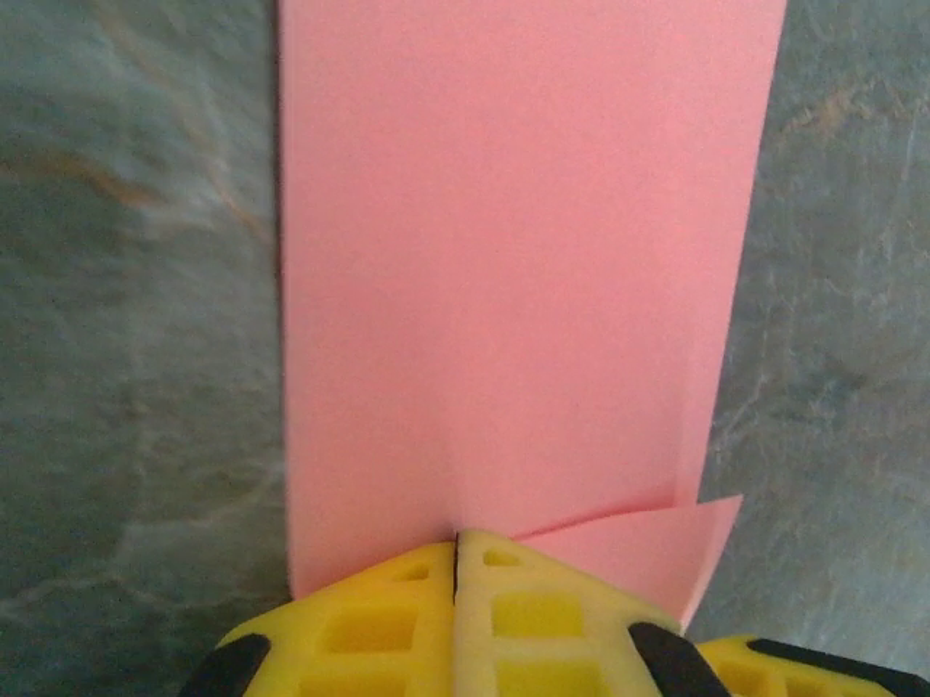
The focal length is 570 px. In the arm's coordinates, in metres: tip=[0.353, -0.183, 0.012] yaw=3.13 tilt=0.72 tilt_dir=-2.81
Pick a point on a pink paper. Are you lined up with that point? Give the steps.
Pink paper: at (518, 174)
Spot straight below the gripper: (461, 558)
Error right in the picture ≈ 0.011 m
Error up in the picture ≈ 0.061 m
Picture right, in the arm's axes = (cos(yaw), sin(yaw)) = (cos(3.13), sin(3.13)) = (-1.000, 0.012)
Picture up, in the arm's axes = (-sin(yaw), cos(yaw)) = (-0.012, -1.000)
Move = error right × picture right + error up × picture up = 0.011 × (-1.000, 0.012) + 0.061 × (-0.012, -1.000) = (-0.012, -0.061) m
New position = tip + move = (0.353, -0.183) + (-0.012, -0.061) = (0.341, -0.244) m
Length of the move = √((-0.012)² + (-0.061)²) = 0.062 m
Lined up (within 0.02 m)? 0.062 ≥ 0.02, so no
